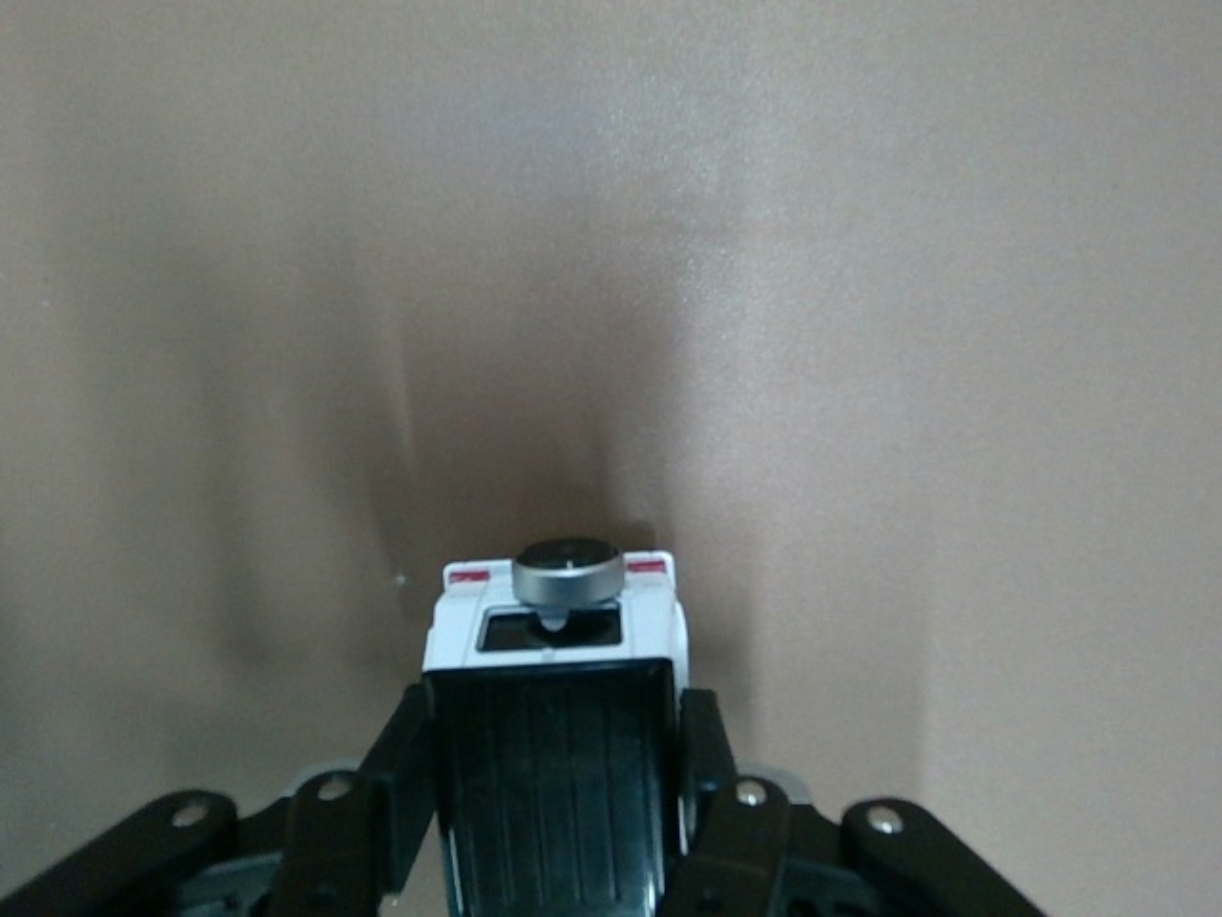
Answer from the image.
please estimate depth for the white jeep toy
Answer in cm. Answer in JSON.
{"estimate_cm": 13.6}
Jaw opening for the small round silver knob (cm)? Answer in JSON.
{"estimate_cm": 2.2}
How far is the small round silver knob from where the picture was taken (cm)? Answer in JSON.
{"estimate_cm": 14.4}
